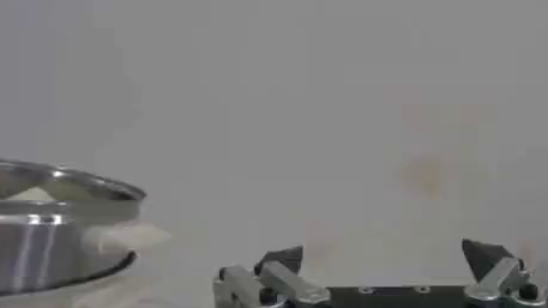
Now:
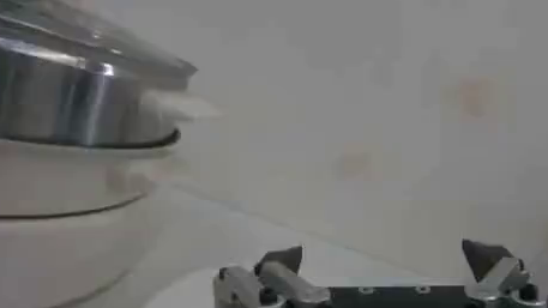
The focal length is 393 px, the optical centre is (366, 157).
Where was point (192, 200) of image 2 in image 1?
out of view
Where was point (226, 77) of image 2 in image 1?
[192, 189]
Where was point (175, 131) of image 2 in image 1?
[130, 254]
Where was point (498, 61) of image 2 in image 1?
[440, 136]
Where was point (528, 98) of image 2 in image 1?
[475, 165]
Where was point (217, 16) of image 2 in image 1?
[179, 136]
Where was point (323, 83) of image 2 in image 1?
[282, 181]
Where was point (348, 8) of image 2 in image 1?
[295, 111]
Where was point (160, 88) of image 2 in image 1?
[100, 224]
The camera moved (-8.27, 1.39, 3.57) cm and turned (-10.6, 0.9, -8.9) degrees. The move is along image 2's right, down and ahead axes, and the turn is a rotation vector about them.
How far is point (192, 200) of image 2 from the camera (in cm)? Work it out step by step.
Same point in image 1: out of view, so can't triangulate
Estimated depth ≈ 63.8 cm
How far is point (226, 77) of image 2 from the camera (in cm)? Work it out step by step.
Same point in image 1: (192, 189)
Lens distortion: small
Corrected for the turn = (192, 189) rotated by (10.6, -0.9, 8.9) degrees = (186, 88)
Disparity in x = 186 - 226 = -40 px
Pixels from centre = 186 - 366 = -180 px
Depth = (focal length × move right - pixels from centre × move ahead) / disparity = (393 × (-8.27) - (-180) × 3.57) / (-40) = (-3250.11 - (-642.6)) / (-40) = -2607.51 / (-40) = 65.2 cm
